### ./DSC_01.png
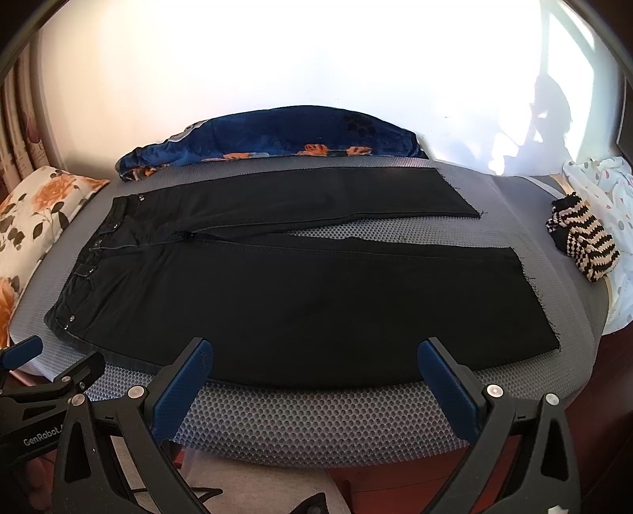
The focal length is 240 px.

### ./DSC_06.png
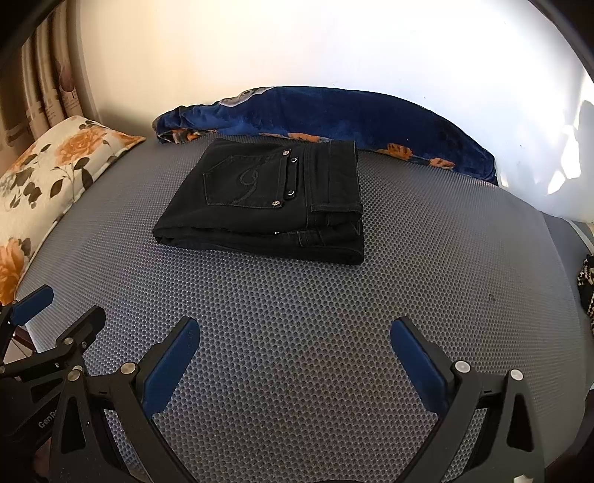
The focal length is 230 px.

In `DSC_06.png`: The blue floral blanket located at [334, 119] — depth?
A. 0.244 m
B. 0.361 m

B.

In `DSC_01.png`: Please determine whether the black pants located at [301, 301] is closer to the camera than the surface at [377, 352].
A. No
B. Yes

A.

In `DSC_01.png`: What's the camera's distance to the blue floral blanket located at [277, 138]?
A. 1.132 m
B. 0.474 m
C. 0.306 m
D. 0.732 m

B.

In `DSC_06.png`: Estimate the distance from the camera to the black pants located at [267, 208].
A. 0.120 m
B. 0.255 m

B.

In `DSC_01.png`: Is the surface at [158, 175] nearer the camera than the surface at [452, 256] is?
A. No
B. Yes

A.

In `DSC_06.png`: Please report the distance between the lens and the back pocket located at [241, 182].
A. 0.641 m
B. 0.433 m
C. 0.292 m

C.

